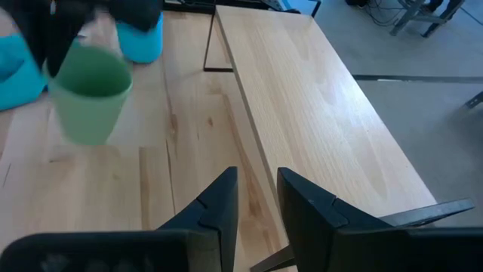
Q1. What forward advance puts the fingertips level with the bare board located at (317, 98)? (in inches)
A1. 9.6 inches

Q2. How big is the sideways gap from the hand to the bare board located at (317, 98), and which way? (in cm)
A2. right by 9.7 centimetres

